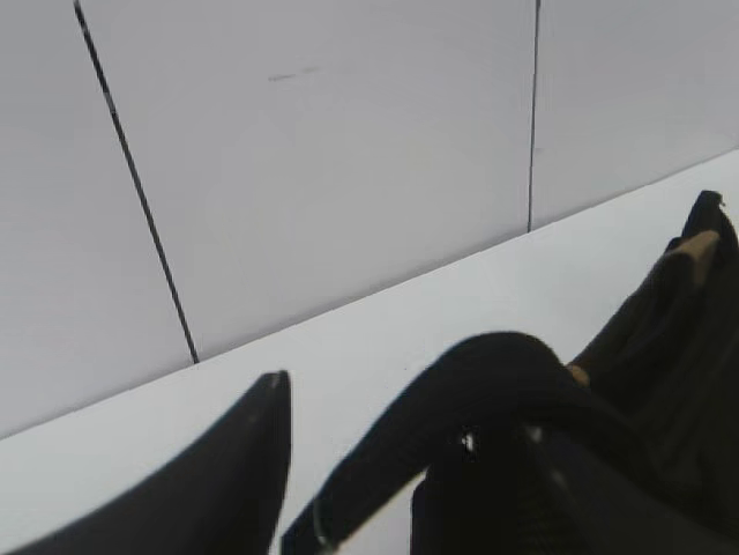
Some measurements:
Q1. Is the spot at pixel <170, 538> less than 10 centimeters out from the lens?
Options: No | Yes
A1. Yes

